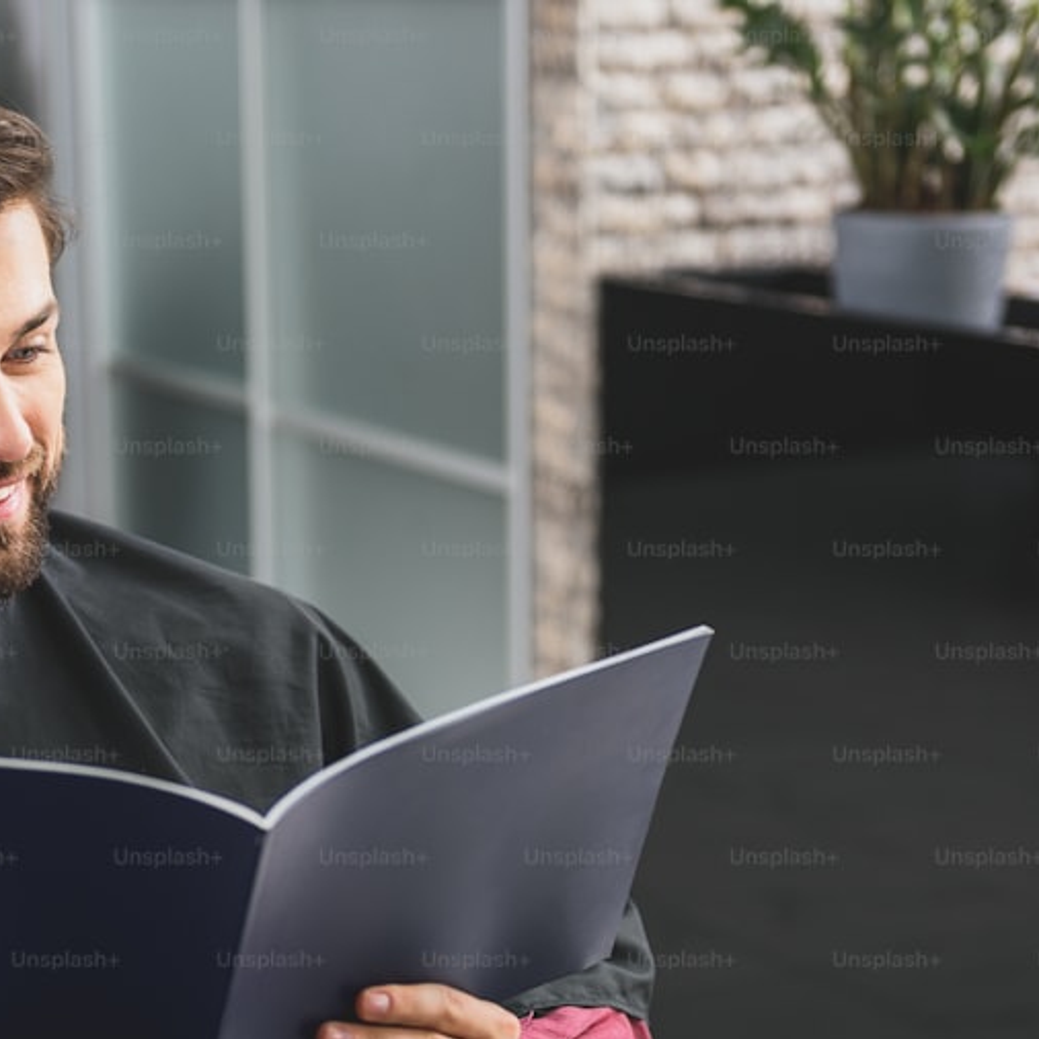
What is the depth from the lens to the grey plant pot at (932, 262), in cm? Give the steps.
Edges: (832, 270), (1007, 270)
Physical size across the line of sight: about 21.9 cm
Size in the image = 1007 - 832 = 175 px
Focal length: about 2470 px
Distance = focal length * physical size / size in the image = 2470 * 21.9 / 175 = 309.1 cm
